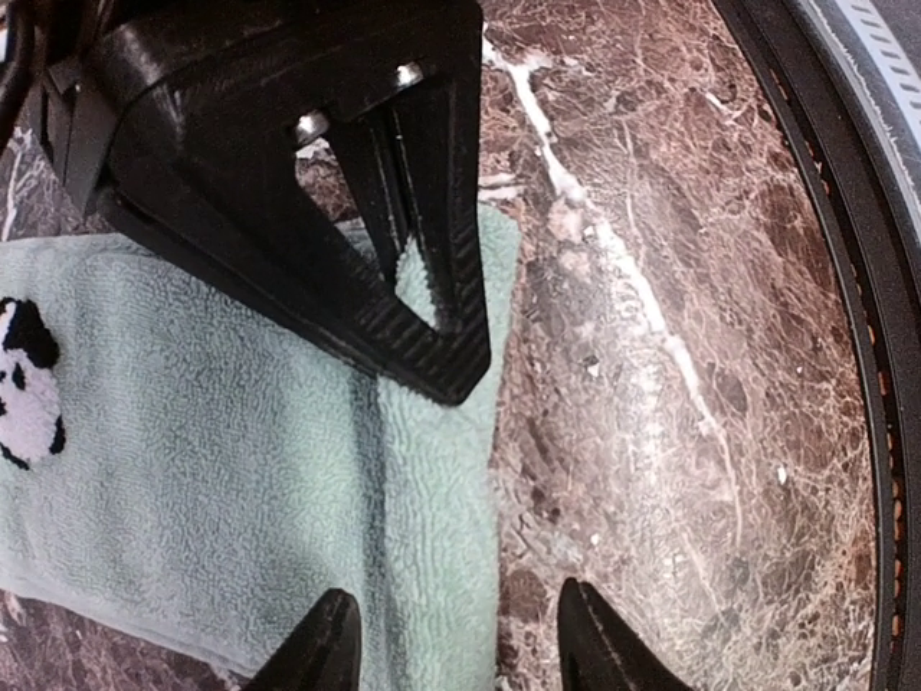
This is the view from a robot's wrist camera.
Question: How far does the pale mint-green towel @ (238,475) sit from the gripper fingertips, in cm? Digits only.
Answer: 6.7

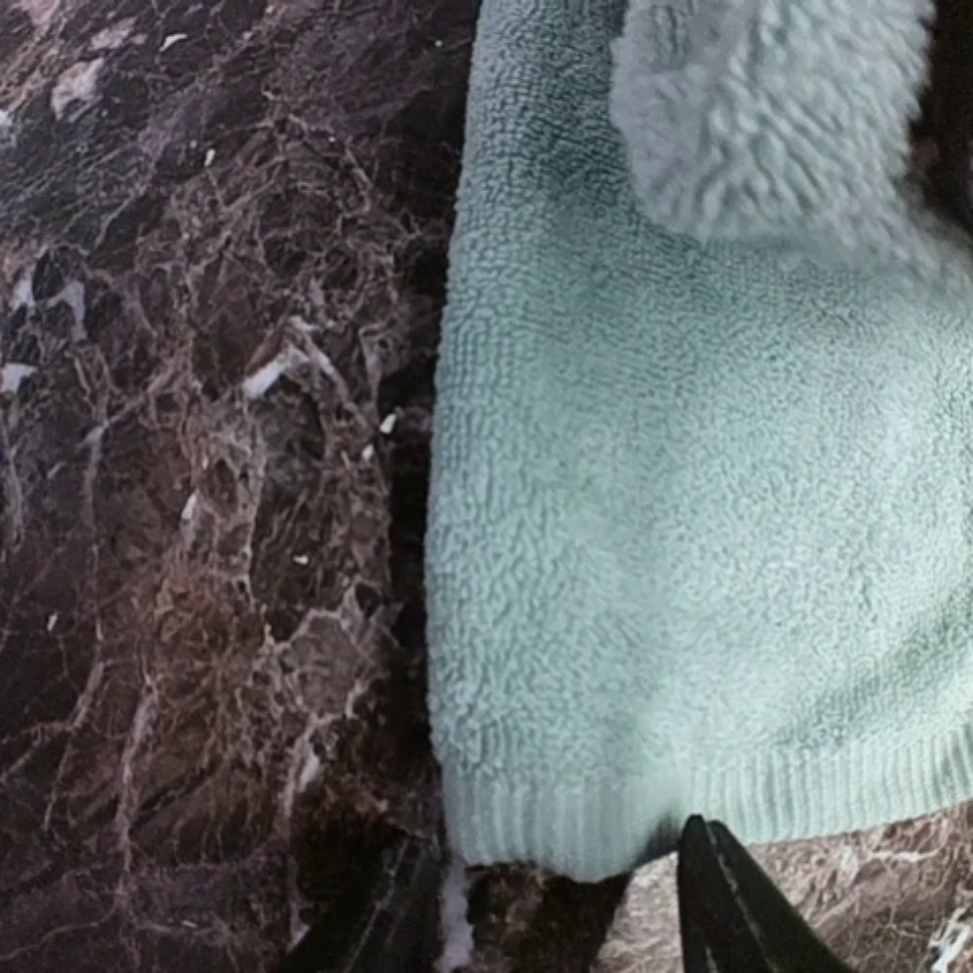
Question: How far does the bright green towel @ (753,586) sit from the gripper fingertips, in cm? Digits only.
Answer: 5.1

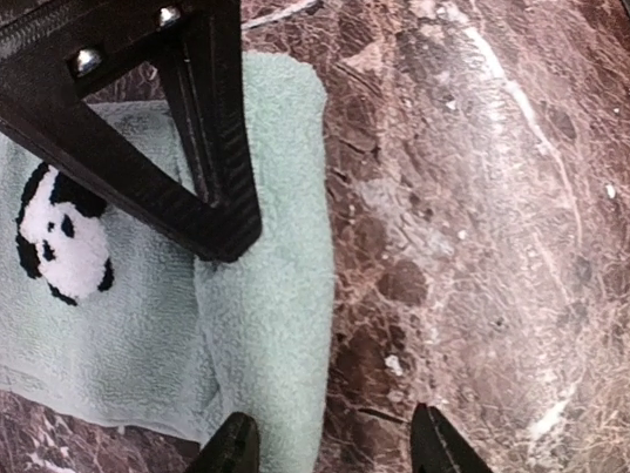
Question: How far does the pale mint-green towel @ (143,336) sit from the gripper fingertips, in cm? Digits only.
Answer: 7.3

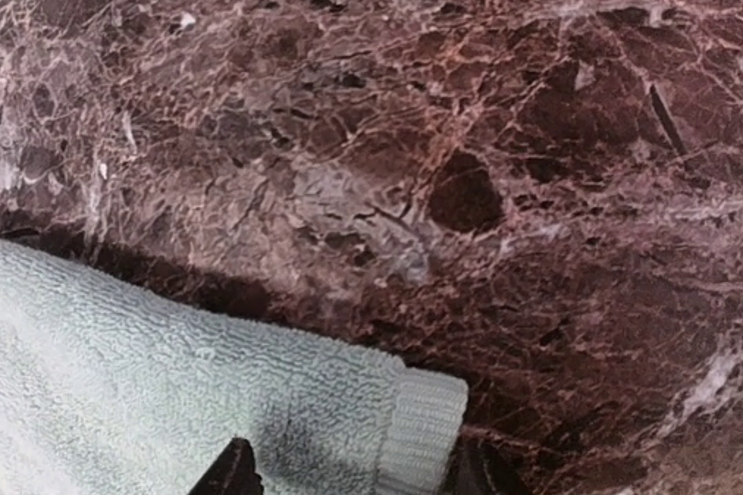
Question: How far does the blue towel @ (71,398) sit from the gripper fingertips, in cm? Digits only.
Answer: 7.8

